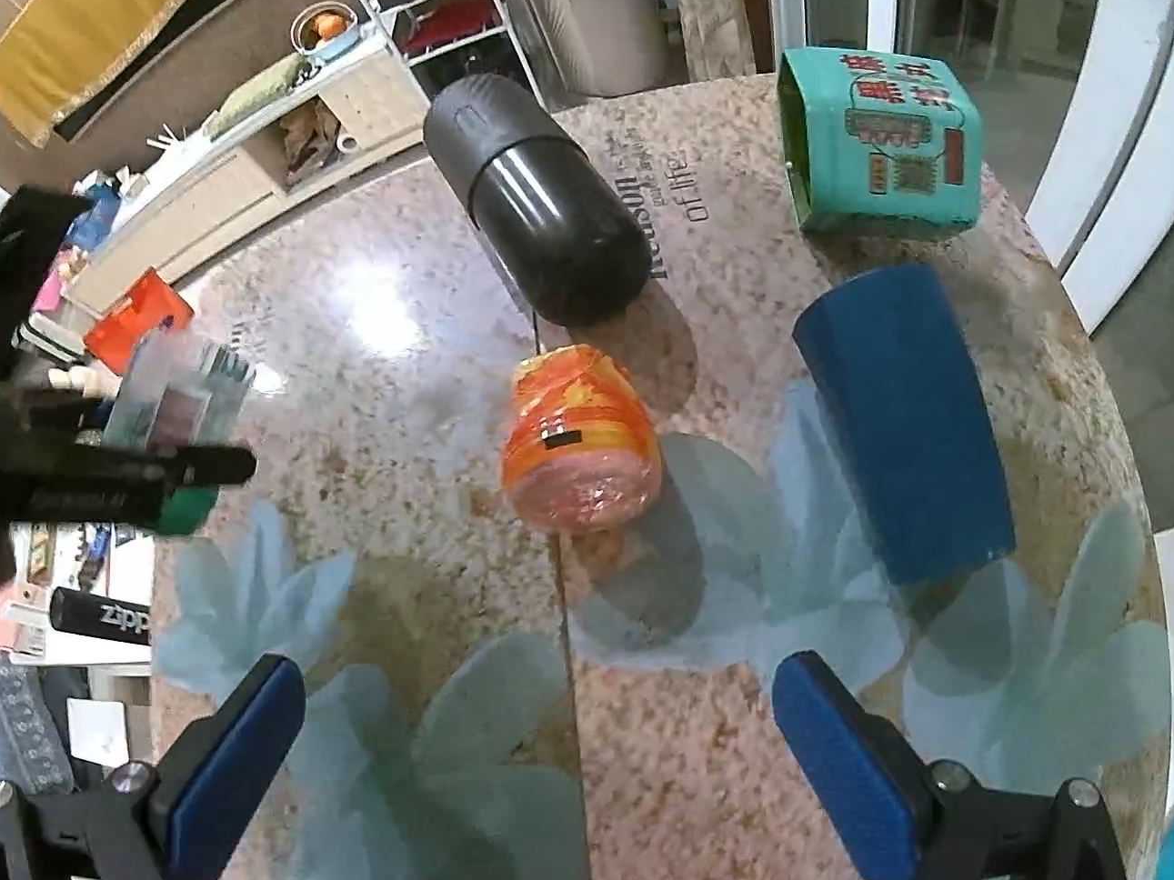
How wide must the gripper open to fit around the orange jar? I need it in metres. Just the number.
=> 0.059
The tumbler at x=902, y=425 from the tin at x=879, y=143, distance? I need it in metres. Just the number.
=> 0.130
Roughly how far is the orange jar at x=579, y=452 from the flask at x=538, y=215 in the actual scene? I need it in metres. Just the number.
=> 0.122
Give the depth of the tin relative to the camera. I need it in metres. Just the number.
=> 0.174
